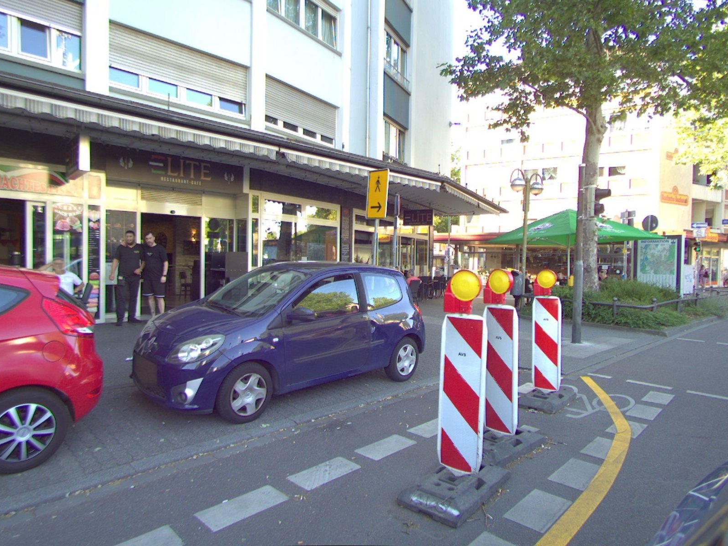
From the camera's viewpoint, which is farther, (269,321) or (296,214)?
(296,214)

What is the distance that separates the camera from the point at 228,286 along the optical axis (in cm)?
532

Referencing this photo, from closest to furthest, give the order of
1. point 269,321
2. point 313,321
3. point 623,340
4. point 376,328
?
point 269,321 → point 313,321 → point 376,328 → point 623,340

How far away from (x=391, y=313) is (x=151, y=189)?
6887mm

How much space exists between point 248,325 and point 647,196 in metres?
32.7

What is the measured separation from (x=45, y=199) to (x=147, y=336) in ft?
17.4

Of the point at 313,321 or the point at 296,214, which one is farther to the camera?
the point at 296,214

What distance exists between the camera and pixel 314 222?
41.4 ft

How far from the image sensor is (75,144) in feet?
23.7

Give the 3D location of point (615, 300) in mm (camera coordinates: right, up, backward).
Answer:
(5979, -625, -11135)

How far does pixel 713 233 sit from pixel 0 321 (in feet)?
115

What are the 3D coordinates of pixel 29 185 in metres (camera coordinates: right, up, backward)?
(-5.88, 1.47, -7.62)

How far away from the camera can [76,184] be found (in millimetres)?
8132

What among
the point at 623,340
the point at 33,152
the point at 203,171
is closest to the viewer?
the point at 33,152

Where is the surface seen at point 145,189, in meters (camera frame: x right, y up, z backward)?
(-4.82, 1.76, -9.66)

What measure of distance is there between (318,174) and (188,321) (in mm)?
7643

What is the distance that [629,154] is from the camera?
3043cm

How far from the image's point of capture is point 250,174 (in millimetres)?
10683

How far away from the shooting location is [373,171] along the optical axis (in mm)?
8681

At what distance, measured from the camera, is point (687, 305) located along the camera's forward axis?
12.9 m

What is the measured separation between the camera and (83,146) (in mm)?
8188

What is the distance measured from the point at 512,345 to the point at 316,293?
14.0 feet

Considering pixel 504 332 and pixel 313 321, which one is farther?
pixel 504 332
